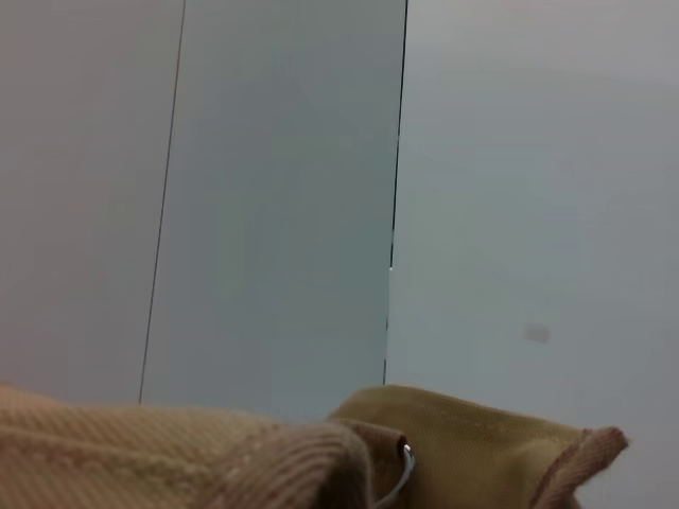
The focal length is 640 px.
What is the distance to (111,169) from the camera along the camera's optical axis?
519 millimetres

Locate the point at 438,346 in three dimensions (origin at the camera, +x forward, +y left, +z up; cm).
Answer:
(88.6, -14.5, -12.2)

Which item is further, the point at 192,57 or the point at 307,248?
the point at 307,248

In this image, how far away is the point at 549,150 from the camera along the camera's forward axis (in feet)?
2.913

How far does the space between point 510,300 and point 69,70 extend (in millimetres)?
619

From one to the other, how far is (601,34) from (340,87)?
1.239ft

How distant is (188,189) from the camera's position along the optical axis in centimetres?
59.1

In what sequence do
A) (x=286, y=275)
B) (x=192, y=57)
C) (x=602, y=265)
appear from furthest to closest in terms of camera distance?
(x=602, y=265), (x=286, y=275), (x=192, y=57)

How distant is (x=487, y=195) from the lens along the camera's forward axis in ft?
2.936

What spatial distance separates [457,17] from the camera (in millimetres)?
923

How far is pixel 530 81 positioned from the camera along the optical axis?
2.951 feet

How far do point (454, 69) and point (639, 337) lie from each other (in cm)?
44.0

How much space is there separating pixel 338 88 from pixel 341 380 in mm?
363

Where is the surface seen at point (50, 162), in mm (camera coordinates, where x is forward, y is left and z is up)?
(472, 204, 69)

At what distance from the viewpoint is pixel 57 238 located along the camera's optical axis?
479 millimetres

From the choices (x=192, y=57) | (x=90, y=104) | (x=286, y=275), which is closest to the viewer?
(x=90, y=104)

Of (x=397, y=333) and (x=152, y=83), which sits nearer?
(x=152, y=83)

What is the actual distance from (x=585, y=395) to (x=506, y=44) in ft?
1.608

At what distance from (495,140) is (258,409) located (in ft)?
1.629

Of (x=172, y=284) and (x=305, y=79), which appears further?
(x=305, y=79)

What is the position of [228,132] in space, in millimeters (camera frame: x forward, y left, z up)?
(638, 102, 124)

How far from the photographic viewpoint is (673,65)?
0.872 meters

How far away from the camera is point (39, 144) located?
0.465 m
